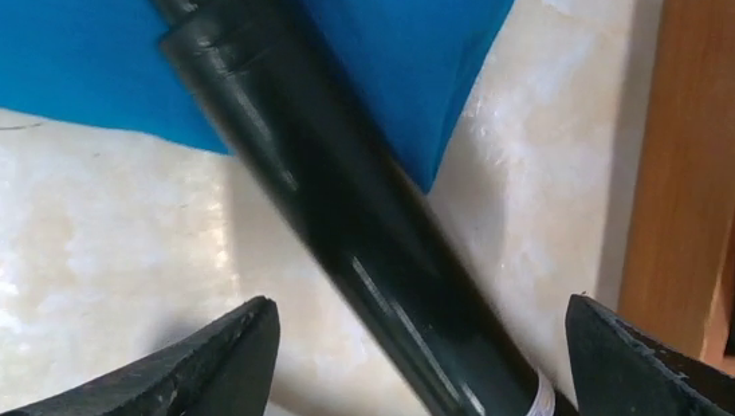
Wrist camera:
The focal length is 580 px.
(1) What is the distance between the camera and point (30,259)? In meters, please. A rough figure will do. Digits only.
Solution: 0.18
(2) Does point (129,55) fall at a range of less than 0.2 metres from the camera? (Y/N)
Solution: Y
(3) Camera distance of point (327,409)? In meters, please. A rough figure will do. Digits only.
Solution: 0.20
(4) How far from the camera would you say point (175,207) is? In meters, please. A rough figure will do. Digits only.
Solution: 0.18
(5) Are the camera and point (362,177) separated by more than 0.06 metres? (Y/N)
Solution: Y
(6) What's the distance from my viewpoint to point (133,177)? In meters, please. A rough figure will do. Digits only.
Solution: 0.17
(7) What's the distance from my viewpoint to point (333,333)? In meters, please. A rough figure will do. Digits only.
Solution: 0.19
